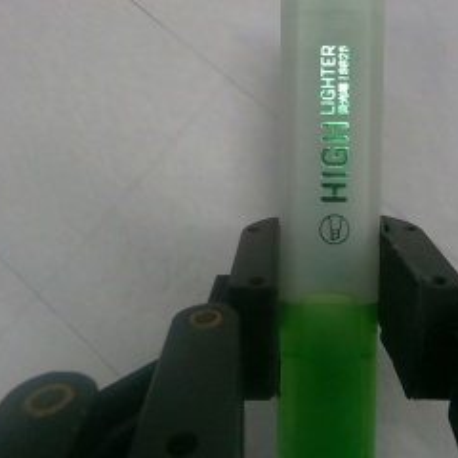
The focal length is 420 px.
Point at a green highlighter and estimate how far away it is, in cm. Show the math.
Pixel: (333, 29)
Edges: (282, 228), (379, 229)
Size in pixels = sqrt((379 - 282)**2 + (229 - 228)**2) = 97 px
Actual size ~ 1.9 cm
Depth = focal length * actual size / size in pixels = 420 * 1.9 / 97 = 8.2 cm
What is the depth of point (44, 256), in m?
0.134
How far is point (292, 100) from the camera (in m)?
0.083
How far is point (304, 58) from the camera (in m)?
0.082
